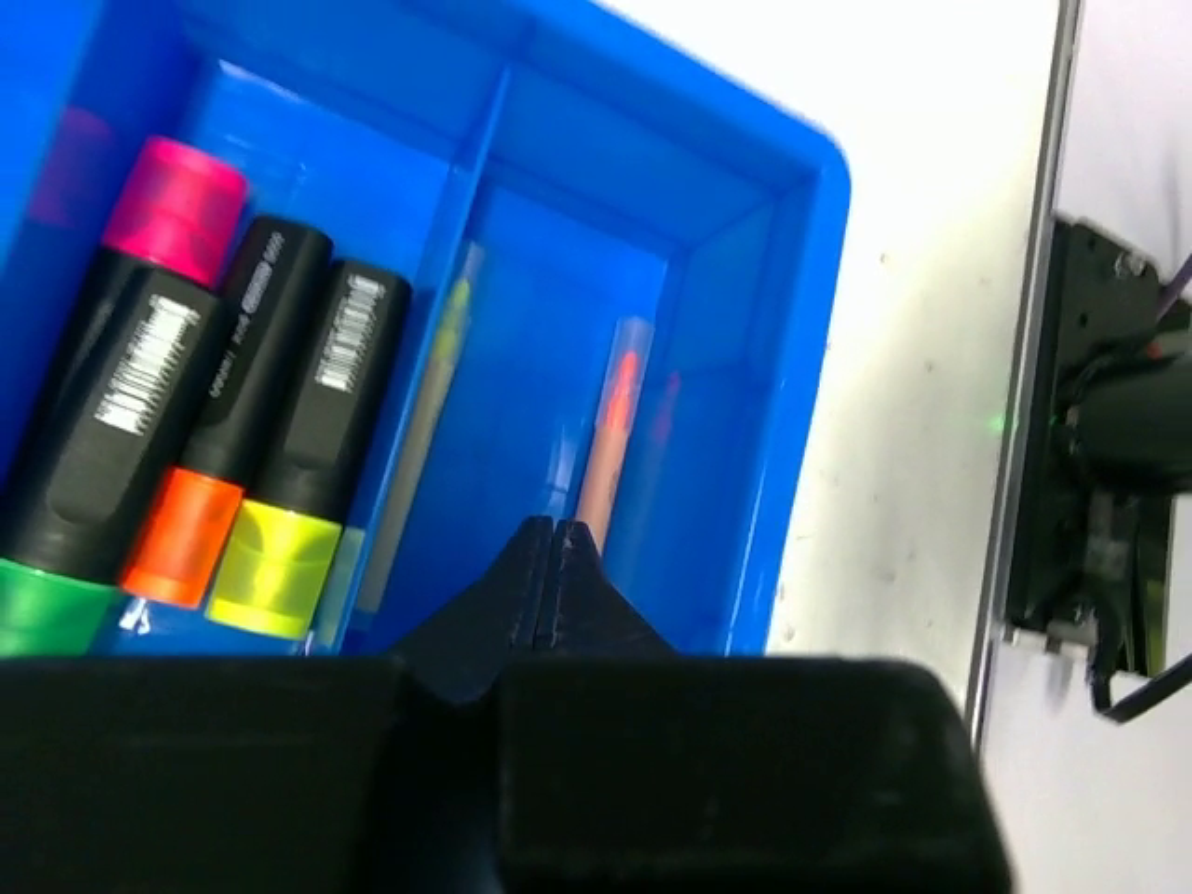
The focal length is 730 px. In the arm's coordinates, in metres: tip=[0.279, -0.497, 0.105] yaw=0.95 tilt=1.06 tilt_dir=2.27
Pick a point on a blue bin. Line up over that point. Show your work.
Blue bin: pixel (623, 185)
Spot straight below the gripper: (456, 539)
Error right in the picture ≈ 0.041 m
Error up in the picture ≈ 0.107 m
Picture right, in the arm's axes = (cos(yaw), sin(yaw)) = (cos(0.95), sin(0.95)) = (0.582, 0.813)
Picture up, in the arm's axes = (-sin(yaw), cos(yaw)) = (-0.813, 0.582)
Move = error right × picture right + error up × picture up = 0.041 × (0.582, 0.813) + 0.107 × (-0.813, 0.582) = (-0.063, 0.096) m
Target = tip + move = (0.279, -0.497) + (-0.063, 0.096) = (0.216, -0.401) m
Distance to move = √((-0.063)² + 0.096²) = 0.115 m
Lined up before moving (within 0.02 m)? 0.115 ≥ 0.02, so no
